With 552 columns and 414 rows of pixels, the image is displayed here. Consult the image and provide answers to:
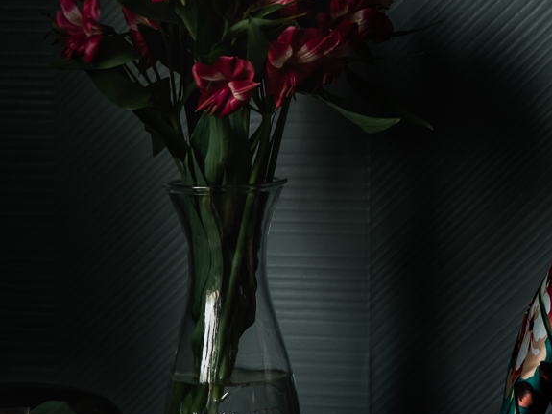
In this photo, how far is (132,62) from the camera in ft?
3.61

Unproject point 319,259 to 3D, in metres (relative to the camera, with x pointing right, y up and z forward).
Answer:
(0.05, -0.06, 1.29)

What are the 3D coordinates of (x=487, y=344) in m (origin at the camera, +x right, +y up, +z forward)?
(0.25, -0.16, 1.25)

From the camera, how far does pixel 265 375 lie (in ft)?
3.49

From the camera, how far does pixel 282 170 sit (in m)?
1.29

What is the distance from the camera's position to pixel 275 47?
3.20ft

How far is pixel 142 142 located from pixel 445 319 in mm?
432

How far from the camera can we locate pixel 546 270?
1.24 metres

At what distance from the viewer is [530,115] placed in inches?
48.0

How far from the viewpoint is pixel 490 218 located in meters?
1.24

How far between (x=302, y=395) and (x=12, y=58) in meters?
0.55

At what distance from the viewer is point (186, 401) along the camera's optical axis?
1.07 metres

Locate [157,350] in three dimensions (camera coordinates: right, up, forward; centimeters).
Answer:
(-14, -18, 136)

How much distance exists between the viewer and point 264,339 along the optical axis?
3.51 ft

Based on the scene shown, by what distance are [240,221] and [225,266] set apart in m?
0.05

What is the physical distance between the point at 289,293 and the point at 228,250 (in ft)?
0.88

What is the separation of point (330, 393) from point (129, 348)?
0.86ft

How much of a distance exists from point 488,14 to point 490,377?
43 cm
